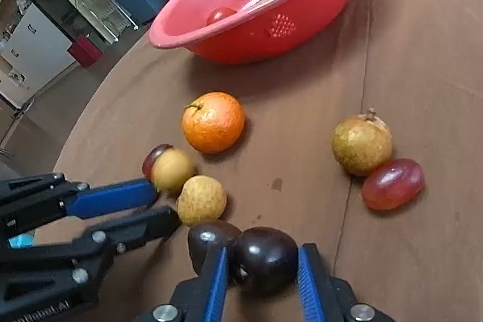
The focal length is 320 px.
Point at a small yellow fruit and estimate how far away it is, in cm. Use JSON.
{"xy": [202, 199], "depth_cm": 15.5}
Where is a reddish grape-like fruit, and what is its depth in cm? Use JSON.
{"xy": [159, 150], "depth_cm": 19.5}
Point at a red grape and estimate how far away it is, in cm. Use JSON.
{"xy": [394, 182], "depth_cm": 11.5}
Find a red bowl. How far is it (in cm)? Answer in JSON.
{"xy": [265, 27], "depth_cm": 18.0}
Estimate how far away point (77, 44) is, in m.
2.557
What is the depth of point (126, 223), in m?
0.155
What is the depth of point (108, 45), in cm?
274.8
